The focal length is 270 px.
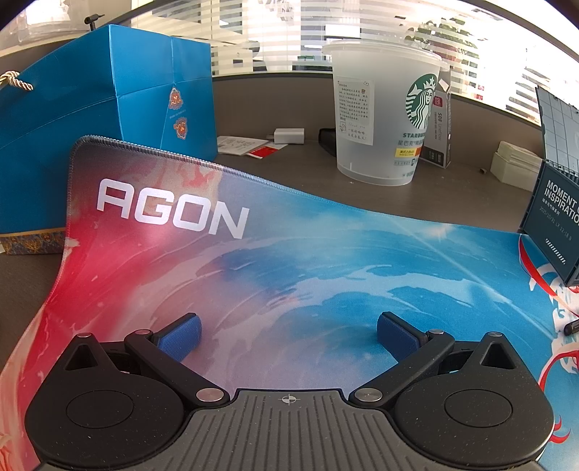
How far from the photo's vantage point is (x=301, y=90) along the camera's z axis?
431 mm

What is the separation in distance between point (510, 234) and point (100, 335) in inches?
16.08

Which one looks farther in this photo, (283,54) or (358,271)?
(283,54)

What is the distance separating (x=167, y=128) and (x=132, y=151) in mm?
96

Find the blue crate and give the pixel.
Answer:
(554, 221)

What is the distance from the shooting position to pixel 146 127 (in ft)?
0.63

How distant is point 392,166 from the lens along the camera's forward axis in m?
0.31

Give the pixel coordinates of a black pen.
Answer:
[572, 328]

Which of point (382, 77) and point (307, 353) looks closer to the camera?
point (307, 353)

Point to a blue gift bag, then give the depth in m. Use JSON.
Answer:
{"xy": [101, 109], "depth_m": 0.136}

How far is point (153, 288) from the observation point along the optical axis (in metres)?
0.18

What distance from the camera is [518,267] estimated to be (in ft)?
0.65

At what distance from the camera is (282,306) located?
0.565 feet

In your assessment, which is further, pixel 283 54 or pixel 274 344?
pixel 283 54

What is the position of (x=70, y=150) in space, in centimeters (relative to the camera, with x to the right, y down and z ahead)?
(-17.3, -7.8, 14.7)

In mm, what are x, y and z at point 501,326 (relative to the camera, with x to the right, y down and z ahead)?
(152, 55, 148)

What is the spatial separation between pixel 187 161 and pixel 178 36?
2.473 ft

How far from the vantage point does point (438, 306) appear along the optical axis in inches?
6.62

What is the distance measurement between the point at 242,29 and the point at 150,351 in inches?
53.27

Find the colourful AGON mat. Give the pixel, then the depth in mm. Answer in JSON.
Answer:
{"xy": [275, 268], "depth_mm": 201}

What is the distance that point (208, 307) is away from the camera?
0.17 meters
